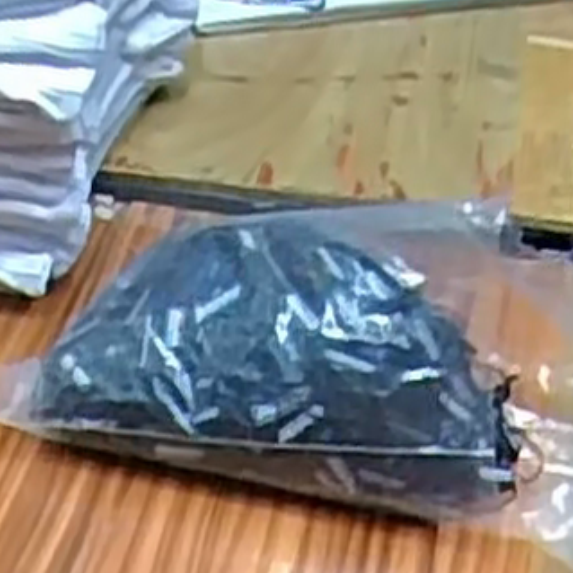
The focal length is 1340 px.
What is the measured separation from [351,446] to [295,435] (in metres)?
0.024

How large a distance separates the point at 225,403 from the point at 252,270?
0.065 metres

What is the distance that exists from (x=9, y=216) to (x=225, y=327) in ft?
0.500

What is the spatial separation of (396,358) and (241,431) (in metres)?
0.073

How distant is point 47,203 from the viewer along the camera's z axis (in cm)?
67.3

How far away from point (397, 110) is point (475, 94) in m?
0.053

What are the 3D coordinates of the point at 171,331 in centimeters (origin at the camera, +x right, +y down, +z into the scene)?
(-5.2, 2.0, 60.1)

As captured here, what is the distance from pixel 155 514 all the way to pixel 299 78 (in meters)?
0.449

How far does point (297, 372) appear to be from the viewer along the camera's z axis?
57.3 cm

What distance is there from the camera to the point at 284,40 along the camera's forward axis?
987 mm

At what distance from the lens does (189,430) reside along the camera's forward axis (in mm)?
578

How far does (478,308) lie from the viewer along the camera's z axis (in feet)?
2.143

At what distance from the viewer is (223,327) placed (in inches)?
23.36

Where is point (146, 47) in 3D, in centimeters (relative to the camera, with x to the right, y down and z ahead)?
(-8.7, -14.7, 83.7)

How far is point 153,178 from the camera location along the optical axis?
2.661 feet

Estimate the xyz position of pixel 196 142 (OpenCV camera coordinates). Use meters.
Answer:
(-0.057, -0.090, 0.851)

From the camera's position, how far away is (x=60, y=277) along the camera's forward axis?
2.340ft

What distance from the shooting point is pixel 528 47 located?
1.017 metres
